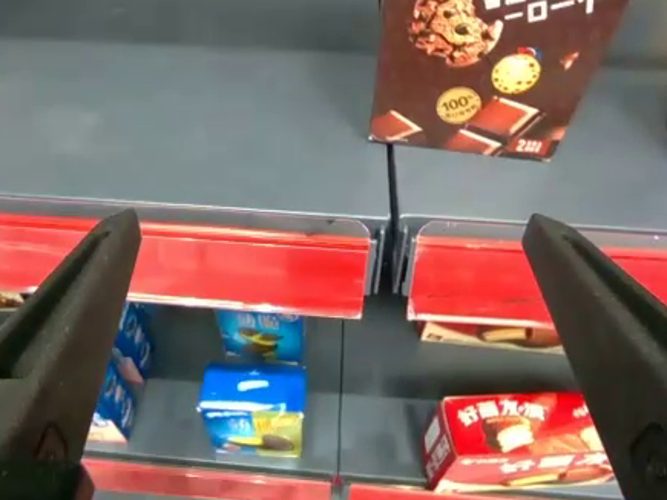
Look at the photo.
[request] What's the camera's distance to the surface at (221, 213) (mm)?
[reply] 222 mm
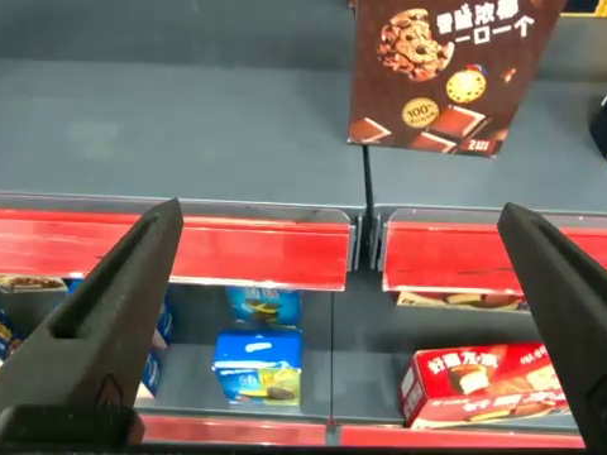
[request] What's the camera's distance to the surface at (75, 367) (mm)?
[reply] 69 mm
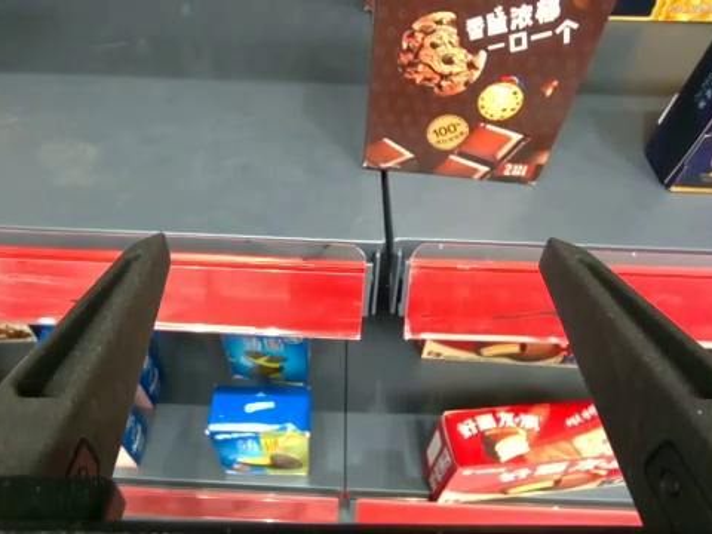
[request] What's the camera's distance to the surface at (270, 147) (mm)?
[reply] 264 mm
